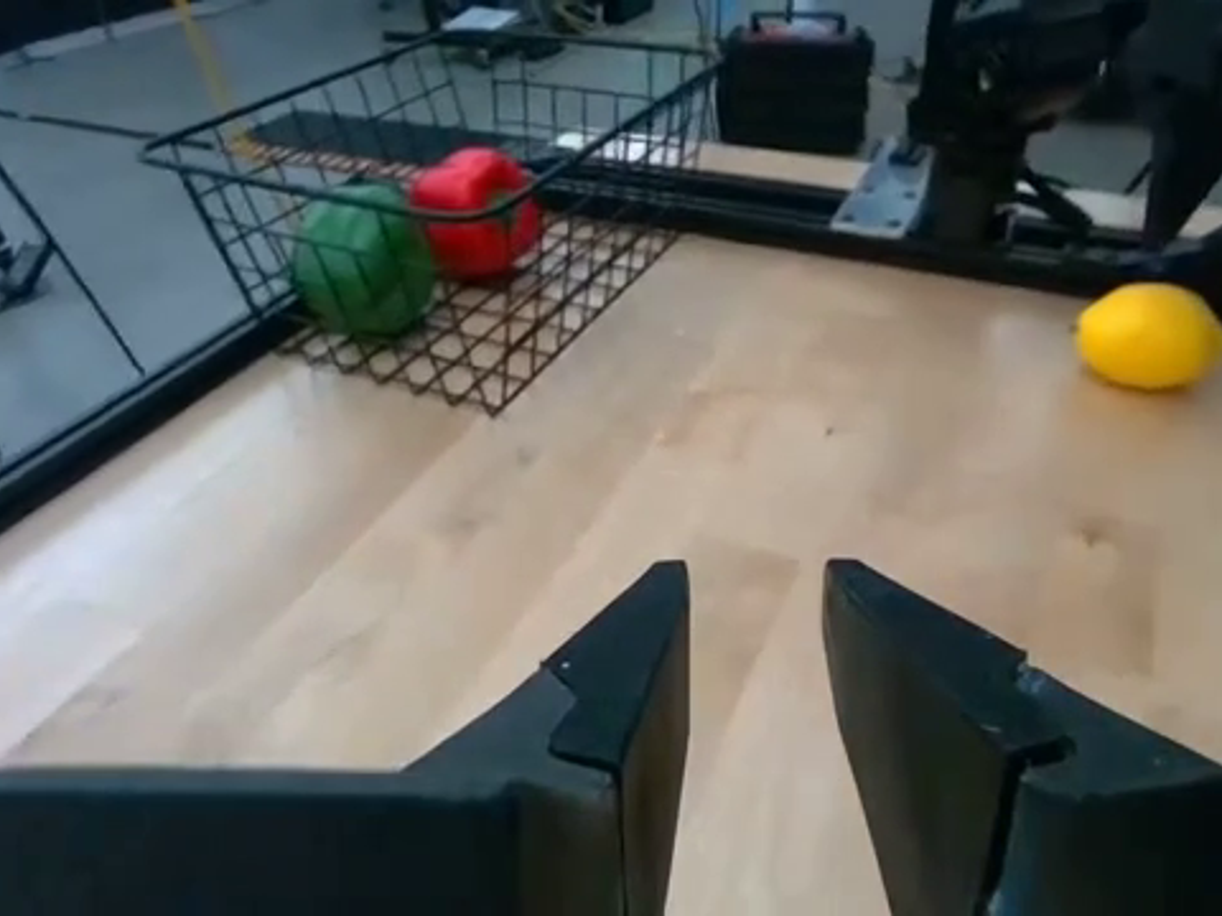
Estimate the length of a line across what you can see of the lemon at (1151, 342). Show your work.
Actual size: about 5.4 cm
Endpoints: (1151, 283), (1151, 388)
Size in pixels = 388 - 283 = 105 px
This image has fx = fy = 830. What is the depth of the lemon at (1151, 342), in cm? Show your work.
Distance = focal length * actual size / size in pixels = 830 * 5.4 / 105 = 42.7 cm
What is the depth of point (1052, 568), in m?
0.347
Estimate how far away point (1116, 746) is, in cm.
6.0
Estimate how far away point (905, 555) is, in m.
0.355
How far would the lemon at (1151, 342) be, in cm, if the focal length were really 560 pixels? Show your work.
Distance = focal length * actual size / size in pixels = 560 * 5.4 / 105 = 28.8 cm
